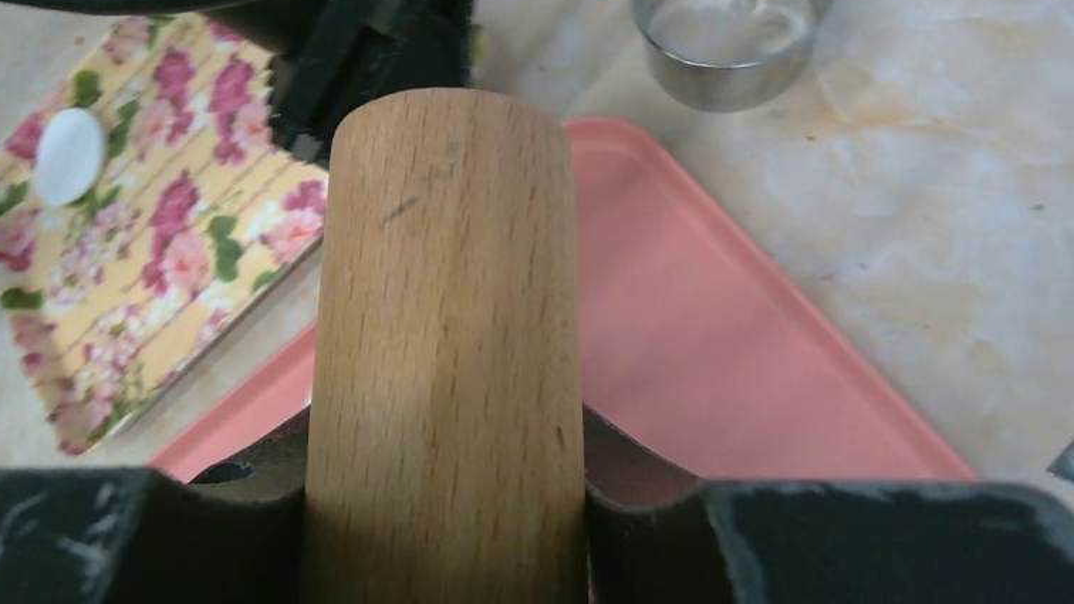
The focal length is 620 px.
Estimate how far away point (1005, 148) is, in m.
0.208
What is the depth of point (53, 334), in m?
0.346
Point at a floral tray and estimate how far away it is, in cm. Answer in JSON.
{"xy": [131, 270], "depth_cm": 33.4}
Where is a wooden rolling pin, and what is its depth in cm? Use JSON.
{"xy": [443, 479], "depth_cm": 6.8}
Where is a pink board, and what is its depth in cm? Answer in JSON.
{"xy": [725, 373], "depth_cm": 22.2}
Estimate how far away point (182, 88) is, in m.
0.351
